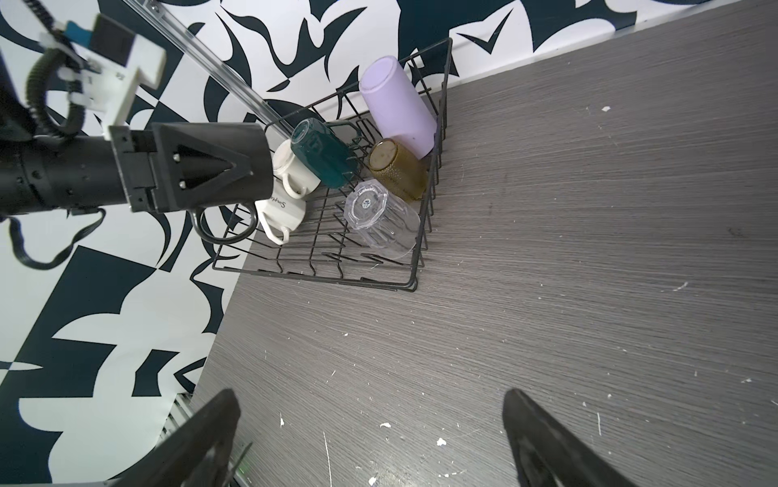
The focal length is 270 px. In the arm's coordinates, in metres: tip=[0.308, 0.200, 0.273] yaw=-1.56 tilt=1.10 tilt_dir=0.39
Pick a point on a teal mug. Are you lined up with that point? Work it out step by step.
Teal mug: pixel (320, 149)
Where the gripper would land if lowered vertically: (530, 409)
Gap right in the image ≈ -0.214 m
Gap up in the image ≈ 0.359 m
Image right, in the arm's axes = (cos(yaw), sin(yaw)) = (cos(-1.56), sin(-1.56)) = (0.011, -1.000)
Image up, in the arm's axes = (-sin(yaw), cos(yaw)) = (1.000, 0.011)
Move = gap right × image right + gap up × image up = -0.214 × (0.011, -1.000) + 0.359 × (1.000, 0.011) = (0.357, 0.218) m
New position = tip + move = (0.308, 0.200) + (0.357, 0.218) = (0.665, 0.418) m
Length of the move = √(0.357² + 0.218²) = 0.418 m
Lined up (within 0.02 m)? 0.418 ≥ 0.02, so no
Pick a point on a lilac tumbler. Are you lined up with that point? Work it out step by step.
Lilac tumbler: pixel (403, 119)
Where the gripper would land if lowered vertically: (530, 409)
Gap right in the image ≈ -0.062 m
Gap up in the image ≈ 0.340 m
Image right, in the arm's axes = (cos(yaw), sin(yaw)) = (cos(-1.56), sin(-1.56)) = (0.011, -1.000)
Image up, in the arm's axes = (-sin(yaw), cos(yaw)) = (1.000, 0.011)
Move = gap right × image right + gap up × image up = -0.062 × (0.011, -1.000) + 0.340 × (1.000, 0.011) = (0.339, 0.066) m
New position = tip + move = (0.308, 0.200) + (0.339, 0.066) = (0.647, 0.266) m
Length of the move = √(0.339² + 0.066²) = 0.345 m
Lined up (within 0.02 m)? 0.345 ≥ 0.02, so no
